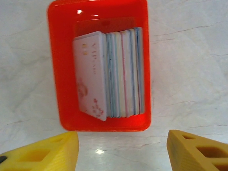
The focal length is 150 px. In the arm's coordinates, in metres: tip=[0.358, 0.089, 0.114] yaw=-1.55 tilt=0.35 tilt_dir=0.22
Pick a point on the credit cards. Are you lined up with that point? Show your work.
Credit cards: at (109, 75)
Spot straight below the gripper: (126, 109)
Gap right in the image ≈ -0.016 m
Gap up in the image ≈ 0.034 m
Image right, in the arm's axes = (cos(yaw), sin(yaw)) = (cos(-1.55), sin(-1.55)) = (0.021, -1.000)
Image up, in the arm's axes = (-sin(yaw), cos(yaw)) = (1.000, 0.021)
Move = gap right × image right + gap up × image up = -0.016 × (0.021, -1.000) + 0.034 × (1.000, 0.021) = (0.034, 0.017) m
New position = tip + move = (0.358, 0.089) + (0.034, 0.017) = (0.392, 0.106) m
Distance to move = √(0.034² + 0.017²) = 0.038 m
Lined up (within 0.02 m)? 0.038 ≥ 0.02, so no
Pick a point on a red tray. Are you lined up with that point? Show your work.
Red tray: at (59, 65)
Spot straight below the gripper: (126, 109)
Gap right in the image ≈ -0.069 m
Gap up in the image ≈ 0.044 m
Image right, in the arm's axes = (cos(yaw), sin(yaw)) = (cos(-1.55), sin(-1.55)) = (0.021, -1.000)
Image up, in the arm's axes = (-sin(yaw), cos(yaw)) = (1.000, 0.021)
Move = gap right × image right + gap up × image up = -0.069 × (0.021, -1.000) + 0.044 × (1.000, 0.021) = (0.043, 0.070) m
New position = tip + move = (0.358, 0.089) + (0.043, 0.070) = (0.401, 0.159) m
Distance to move = √(0.043² + 0.070²) = 0.082 m
Lined up (within 0.02 m)? 0.082 ≥ 0.02, so no
